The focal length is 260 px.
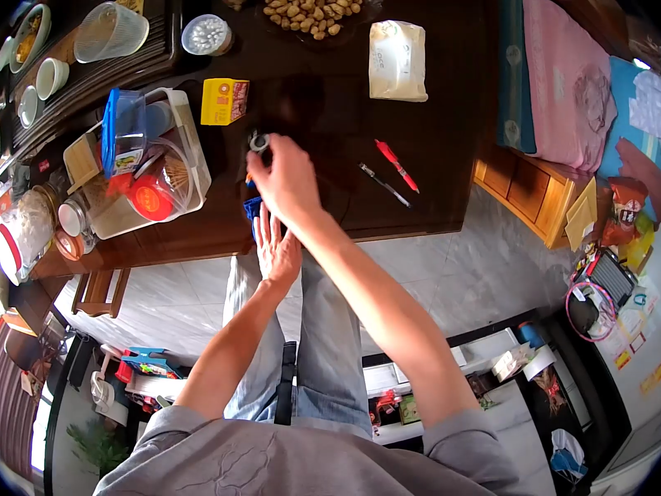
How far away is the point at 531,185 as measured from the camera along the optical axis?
67.6cm

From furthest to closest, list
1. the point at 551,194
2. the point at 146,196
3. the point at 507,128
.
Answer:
1. the point at 507,128
2. the point at 551,194
3. the point at 146,196

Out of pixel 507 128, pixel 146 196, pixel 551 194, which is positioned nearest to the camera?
pixel 146 196

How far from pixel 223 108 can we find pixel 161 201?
177 mm

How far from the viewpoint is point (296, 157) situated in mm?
315

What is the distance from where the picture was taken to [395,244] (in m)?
1.301

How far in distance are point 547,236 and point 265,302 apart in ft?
2.926

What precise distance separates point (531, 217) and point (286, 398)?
94.4 centimetres

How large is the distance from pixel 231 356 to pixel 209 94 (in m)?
0.363

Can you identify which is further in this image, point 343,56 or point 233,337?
point 343,56

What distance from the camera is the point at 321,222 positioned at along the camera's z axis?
11.98 inches

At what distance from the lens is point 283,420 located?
1.240ft

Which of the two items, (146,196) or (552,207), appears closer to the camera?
(146,196)

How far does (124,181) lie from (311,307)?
1.701 ft

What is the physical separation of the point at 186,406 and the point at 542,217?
1045 mm

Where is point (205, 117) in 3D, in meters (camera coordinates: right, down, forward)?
(-0.165, -0.172, 0.277)

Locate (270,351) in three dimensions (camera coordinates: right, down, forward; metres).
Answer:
(-0.141, 0.243, 0.556)

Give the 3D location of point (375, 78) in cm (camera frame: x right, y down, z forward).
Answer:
(7.2, -27.1, 33.9)

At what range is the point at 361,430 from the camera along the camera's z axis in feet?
1.387

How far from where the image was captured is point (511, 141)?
2.289ft

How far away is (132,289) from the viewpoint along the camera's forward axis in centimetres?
136.6

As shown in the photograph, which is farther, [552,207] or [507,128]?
[507,128]

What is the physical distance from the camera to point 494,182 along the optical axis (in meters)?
0.895
